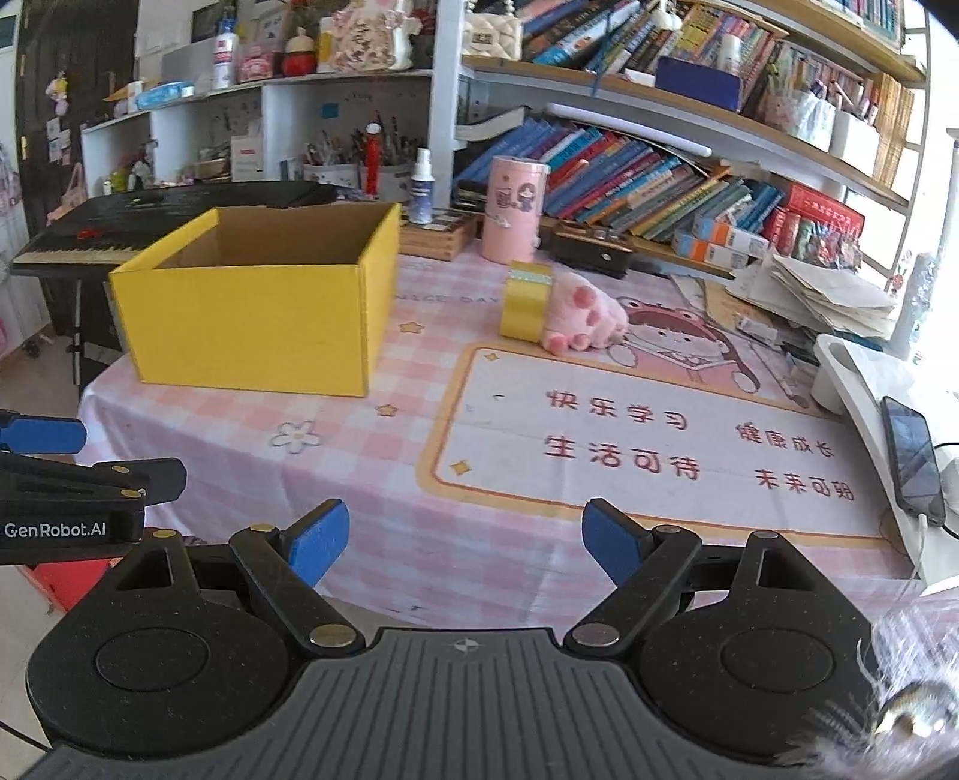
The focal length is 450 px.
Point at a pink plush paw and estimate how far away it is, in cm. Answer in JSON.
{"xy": [585, 318], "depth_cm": 42.9}
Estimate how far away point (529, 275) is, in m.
0.423
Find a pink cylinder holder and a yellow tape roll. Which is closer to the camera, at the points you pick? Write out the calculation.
Pink cylinder holder: at (514, 207), depth ≈ 60.4 cm
Yellow tape roll: at (526, 300), depth ≈ 42.0 cm
Comparison: 42.0 < 60.4
Closer to the camera: yellow tape roll
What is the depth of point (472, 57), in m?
0.585
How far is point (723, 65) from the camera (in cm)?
50.8
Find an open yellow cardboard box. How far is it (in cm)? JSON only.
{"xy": [252, 318], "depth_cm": 32.3}
